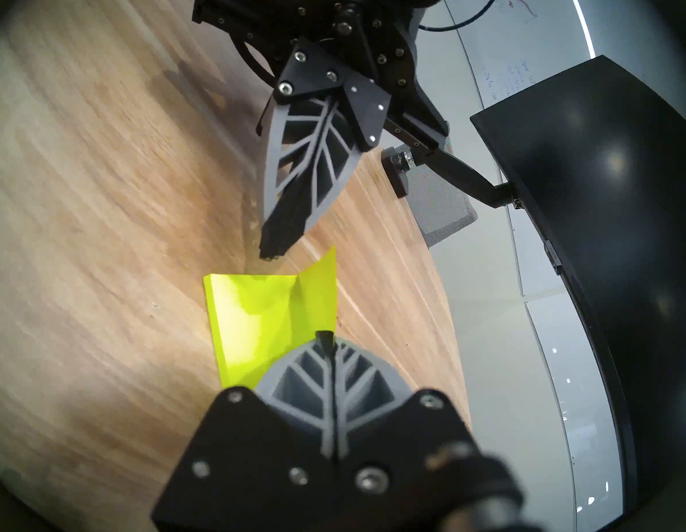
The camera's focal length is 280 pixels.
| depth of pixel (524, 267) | 94 inches. |
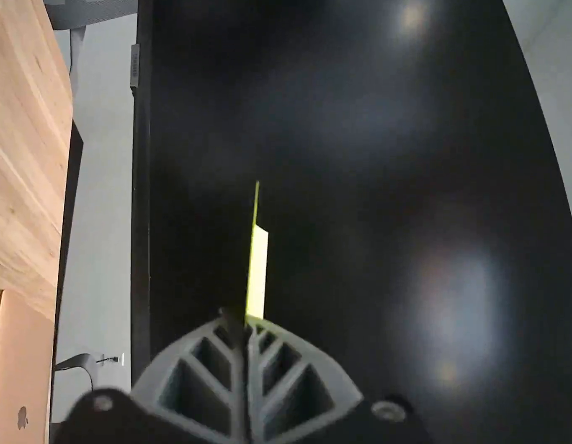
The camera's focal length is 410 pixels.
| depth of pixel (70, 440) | 2 inches. |
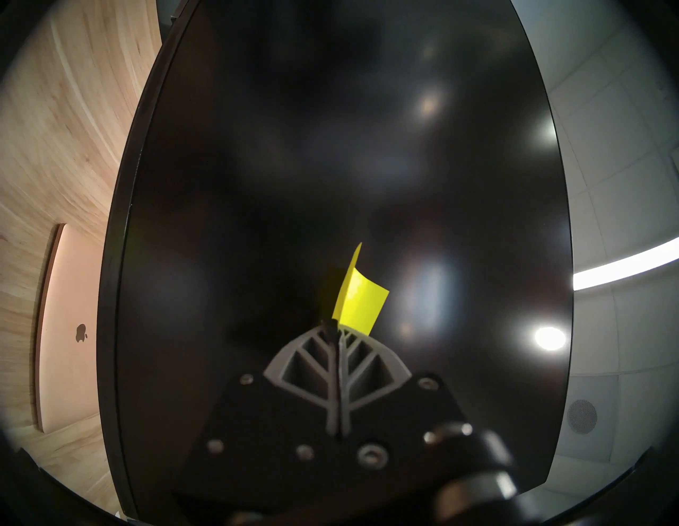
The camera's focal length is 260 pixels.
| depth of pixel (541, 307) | 7 inches. |
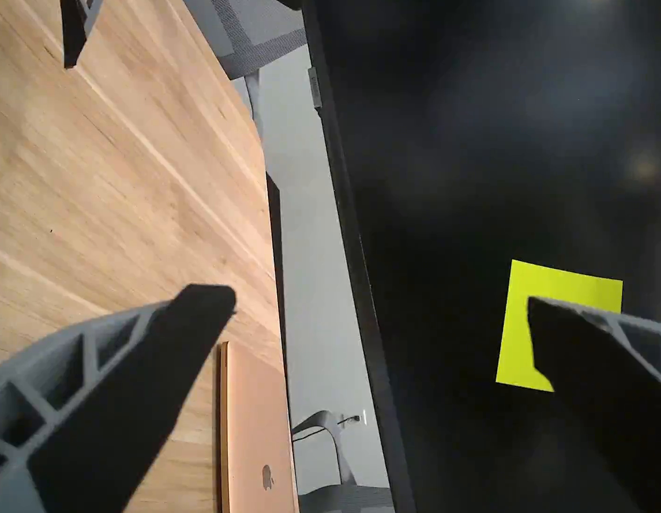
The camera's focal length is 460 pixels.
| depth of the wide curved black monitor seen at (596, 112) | 12 inches. |
